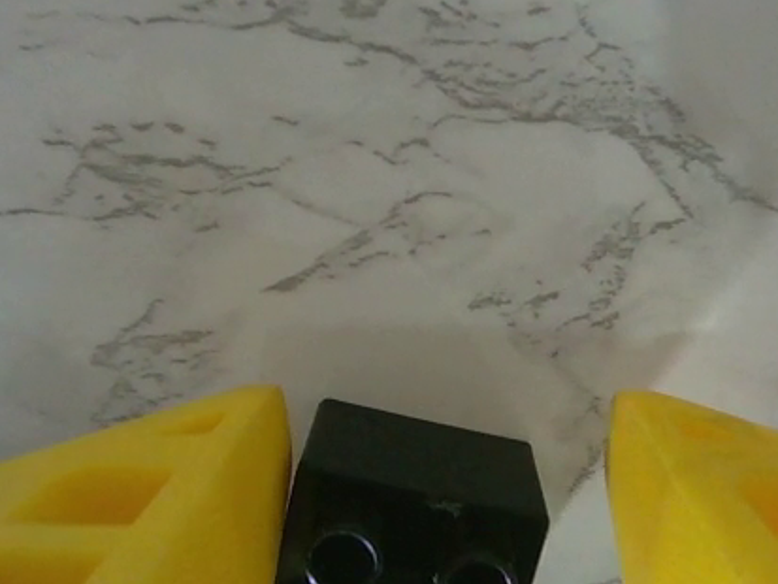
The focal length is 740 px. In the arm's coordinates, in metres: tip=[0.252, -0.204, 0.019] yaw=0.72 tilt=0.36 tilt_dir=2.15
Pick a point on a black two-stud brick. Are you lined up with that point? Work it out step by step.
Black two-stud brick: at (407, 530)
Spot straight below the gripper: (449, 426)
Offset right in the picture ≈ -0.005 m
Offset up in the picture ≈ -0.005 m
Picture right, in the arm's axes = (cos(yaw), sin(yaw)) = (cos(0.72), sin(0.72)) = (0.752, 0.659)
Picture up, in the arm's axes = (-sin(yaw), cos(yaw)) = (-0.659, 0.752)
Move = offset right · picture right + offset up · picture up = -0.005 · (0.752, 0.659) + (-0.005) · (-0.659, 0.752) = (0.000, -0.007) m
Goal = tip + move = (0.252, -0.204) + (0.000, -0.007) = (0.252, -0.211) m
Length of the move = √(0.000² + (-0.007)²) = 0.007 m
Lined up (within 0.02 m)? 0.007 < 0.02, so yes
